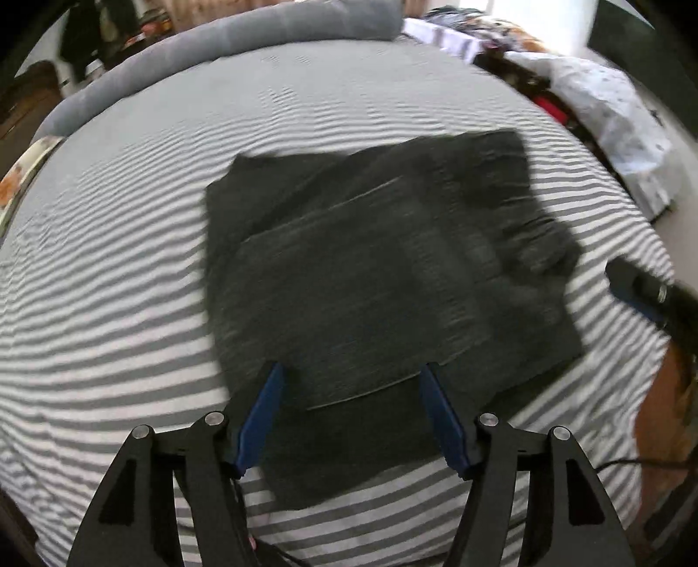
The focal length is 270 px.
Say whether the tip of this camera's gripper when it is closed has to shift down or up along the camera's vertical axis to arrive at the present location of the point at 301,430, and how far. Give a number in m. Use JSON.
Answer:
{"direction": "down", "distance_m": 0.038}

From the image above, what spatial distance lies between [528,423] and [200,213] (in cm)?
29.7

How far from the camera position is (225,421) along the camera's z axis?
0.069 metres

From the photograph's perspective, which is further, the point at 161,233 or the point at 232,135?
the point at 232,135

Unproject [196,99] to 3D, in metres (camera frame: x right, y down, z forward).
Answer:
(-0.280, -0.358, 0.332)

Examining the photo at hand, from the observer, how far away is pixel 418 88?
13.89 inches

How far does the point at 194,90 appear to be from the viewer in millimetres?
361

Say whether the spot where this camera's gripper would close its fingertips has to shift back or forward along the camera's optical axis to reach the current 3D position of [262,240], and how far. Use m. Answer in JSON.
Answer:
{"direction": "forward", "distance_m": 0.038}

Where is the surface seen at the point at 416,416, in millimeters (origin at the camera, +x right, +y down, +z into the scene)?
(36, 66, 132)

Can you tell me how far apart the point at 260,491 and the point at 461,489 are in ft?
0.384

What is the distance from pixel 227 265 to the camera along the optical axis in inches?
6.52

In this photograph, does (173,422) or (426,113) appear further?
(426,113)

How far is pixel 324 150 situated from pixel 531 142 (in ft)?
1.110

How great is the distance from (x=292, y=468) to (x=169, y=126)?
18.25 inches

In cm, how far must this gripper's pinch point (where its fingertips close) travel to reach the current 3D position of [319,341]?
2.4

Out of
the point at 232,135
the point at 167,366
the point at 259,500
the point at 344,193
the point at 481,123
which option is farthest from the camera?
the point at 481,123

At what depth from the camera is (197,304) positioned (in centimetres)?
16.1

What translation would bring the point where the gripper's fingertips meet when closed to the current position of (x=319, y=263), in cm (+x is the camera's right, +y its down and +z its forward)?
(-1.8, -5.4, 3.0)

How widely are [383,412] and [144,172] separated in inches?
14.07

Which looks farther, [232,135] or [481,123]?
[481,123]

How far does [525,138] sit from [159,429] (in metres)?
0.557

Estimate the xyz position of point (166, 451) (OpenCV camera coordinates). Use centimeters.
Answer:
(-5.4, 4.6, 5.5)

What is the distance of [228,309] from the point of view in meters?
0.155

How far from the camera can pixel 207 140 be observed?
0.253 m

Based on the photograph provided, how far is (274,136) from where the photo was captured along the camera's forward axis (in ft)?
0.822

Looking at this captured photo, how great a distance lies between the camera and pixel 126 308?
15.4 centimetres

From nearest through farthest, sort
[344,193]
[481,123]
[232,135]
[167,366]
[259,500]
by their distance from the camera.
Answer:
[259,500]
[167,366]
[344,193]
[232,135]
[481,123]
